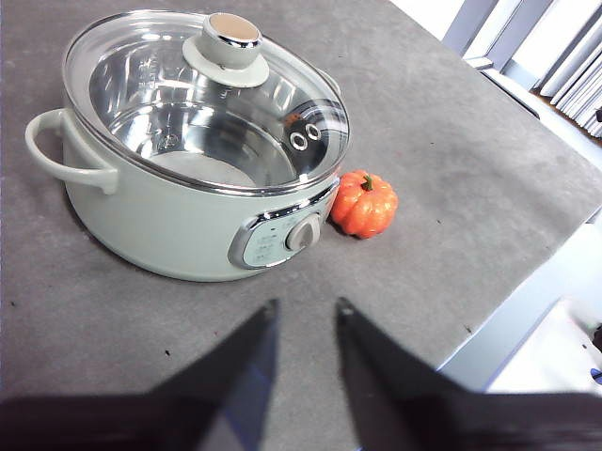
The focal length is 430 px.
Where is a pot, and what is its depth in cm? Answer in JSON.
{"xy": [170, 216], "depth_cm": 31.7}
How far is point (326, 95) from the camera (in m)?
0.441
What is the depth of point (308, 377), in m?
0.380
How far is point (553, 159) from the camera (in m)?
0.809
